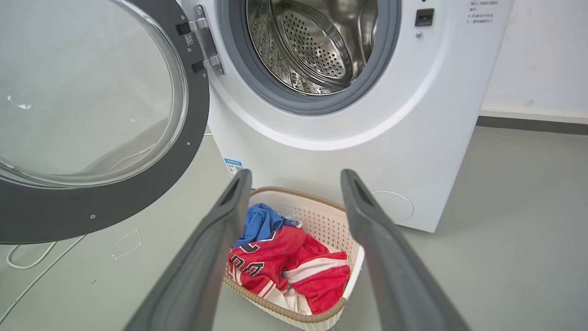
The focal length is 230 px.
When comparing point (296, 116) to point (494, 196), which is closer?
point (296, 116)

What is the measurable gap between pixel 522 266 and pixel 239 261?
0.62m

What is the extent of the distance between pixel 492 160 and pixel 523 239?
30.6 centimetres

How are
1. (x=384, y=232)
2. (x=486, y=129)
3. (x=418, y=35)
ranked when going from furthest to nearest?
(x=486, y=129)
(x=418, y=35)
(x=384, y=232)

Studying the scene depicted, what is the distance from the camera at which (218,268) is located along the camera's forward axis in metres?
0.07

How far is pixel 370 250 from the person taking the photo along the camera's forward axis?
7.9 cm

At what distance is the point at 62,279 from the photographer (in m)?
0.65

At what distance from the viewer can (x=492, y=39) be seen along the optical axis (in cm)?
28.1

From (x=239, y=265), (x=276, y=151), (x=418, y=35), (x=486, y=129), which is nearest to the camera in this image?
(x=418, y=35)

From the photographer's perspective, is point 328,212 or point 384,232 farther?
point 328,212

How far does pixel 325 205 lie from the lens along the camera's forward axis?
0.52 m

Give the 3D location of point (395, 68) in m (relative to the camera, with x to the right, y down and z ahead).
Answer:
(0.172, -0.156, 0.372)

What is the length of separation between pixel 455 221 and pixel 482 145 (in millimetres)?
389

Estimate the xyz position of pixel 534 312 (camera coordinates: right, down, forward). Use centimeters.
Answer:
(47.5, 29.2, 40.6)

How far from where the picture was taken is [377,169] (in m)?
0.49

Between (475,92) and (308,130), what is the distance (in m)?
0.31

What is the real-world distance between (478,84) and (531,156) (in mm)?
659

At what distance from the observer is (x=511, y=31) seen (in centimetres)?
67.8

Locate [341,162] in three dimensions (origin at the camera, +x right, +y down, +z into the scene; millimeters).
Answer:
(113, -1, 522)

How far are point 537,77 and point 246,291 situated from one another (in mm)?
1084

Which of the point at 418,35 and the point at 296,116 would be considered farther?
the point at 296,116

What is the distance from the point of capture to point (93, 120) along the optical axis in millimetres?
396

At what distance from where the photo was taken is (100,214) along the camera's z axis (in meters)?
0.35
